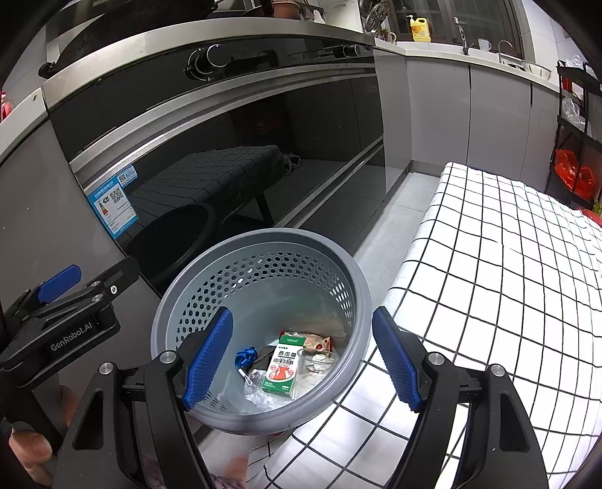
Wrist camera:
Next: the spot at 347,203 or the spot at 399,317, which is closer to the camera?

the spot at 399,317

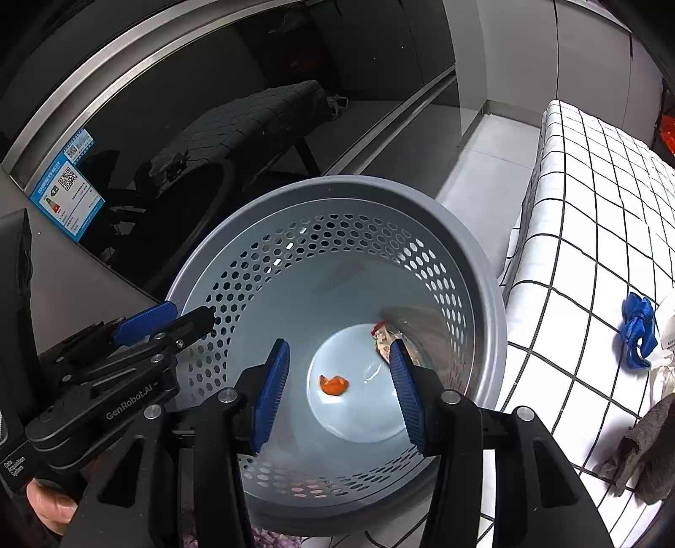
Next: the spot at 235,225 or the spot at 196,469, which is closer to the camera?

the spot at 196,469

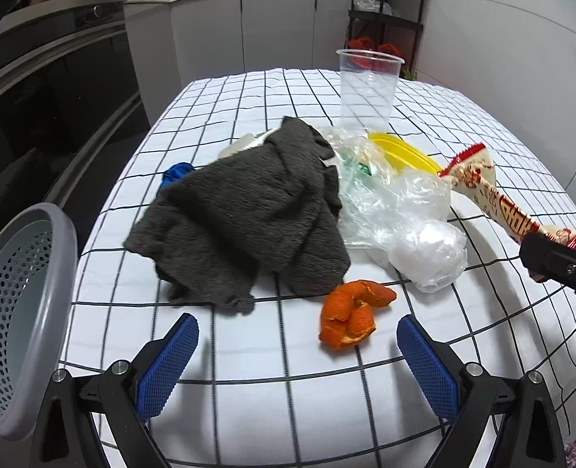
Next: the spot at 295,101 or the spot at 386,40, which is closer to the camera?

the spot at 295,101

